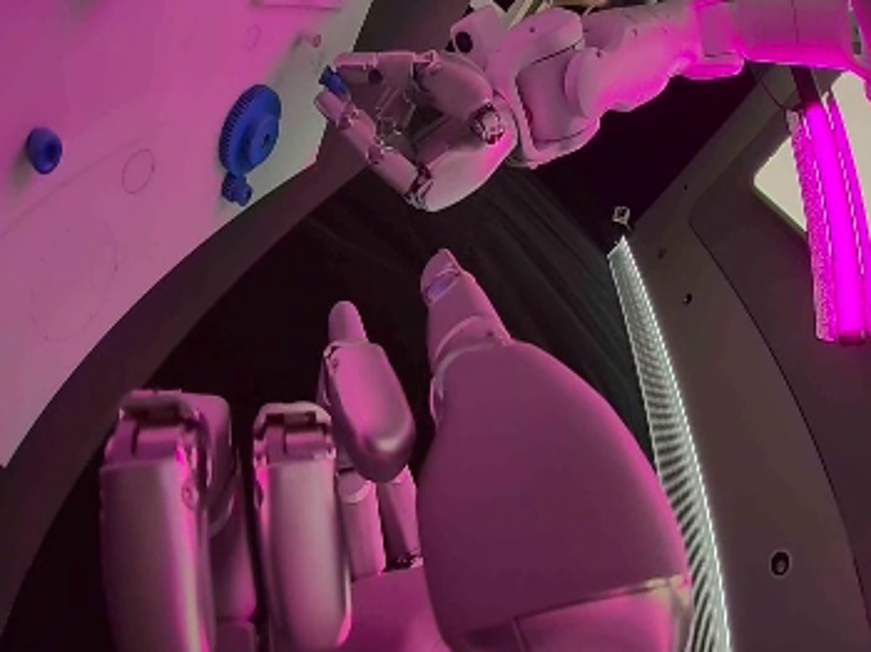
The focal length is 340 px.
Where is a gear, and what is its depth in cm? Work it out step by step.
Location: (250, 130)
Endpoints: (229, 173), (270, 91)
Size in pixels = √((270 − 229)² + (173 − 91)²) = 92 px
Real size ≈ 5.9 cm
Depth = focal length × real size / size in pixels = 340 × 5.9 / 92 = 21.8 cm
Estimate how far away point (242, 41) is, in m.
0.153
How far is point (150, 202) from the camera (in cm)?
15.8
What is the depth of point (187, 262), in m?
0.240
